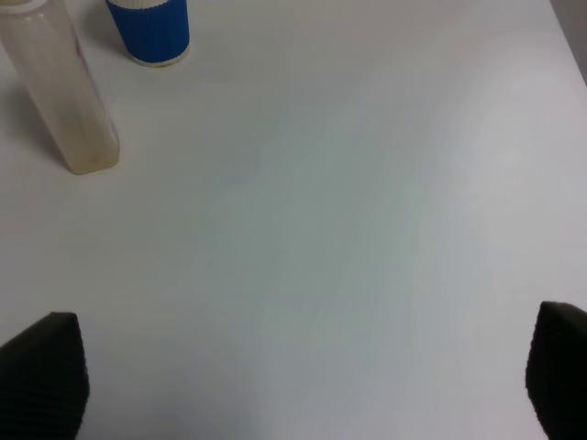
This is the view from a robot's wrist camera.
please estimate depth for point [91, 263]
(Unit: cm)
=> Roughly 38.4 cm.
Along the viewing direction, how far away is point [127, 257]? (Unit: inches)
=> Point [127, 257] sits about 15.2 in away.
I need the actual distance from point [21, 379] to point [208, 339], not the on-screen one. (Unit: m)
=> 0.263 m or so.
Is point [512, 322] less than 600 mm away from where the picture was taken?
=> yep
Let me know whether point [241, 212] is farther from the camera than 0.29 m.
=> yep
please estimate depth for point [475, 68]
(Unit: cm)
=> Approximately 51.1 cm.
